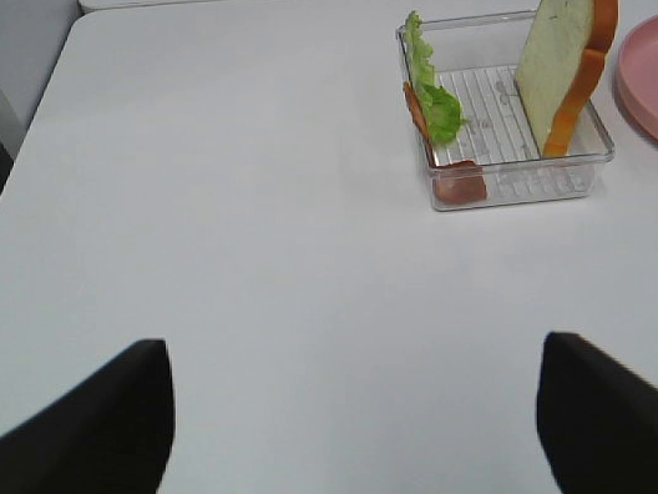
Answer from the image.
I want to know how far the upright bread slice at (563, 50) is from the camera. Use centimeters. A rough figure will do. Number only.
45
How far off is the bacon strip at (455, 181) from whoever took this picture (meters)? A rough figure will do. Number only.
0.45
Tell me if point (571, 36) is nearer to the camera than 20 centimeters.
no
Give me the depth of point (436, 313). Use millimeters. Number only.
416
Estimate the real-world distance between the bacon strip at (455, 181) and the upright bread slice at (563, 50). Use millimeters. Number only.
128
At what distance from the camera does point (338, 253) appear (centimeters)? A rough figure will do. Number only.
45
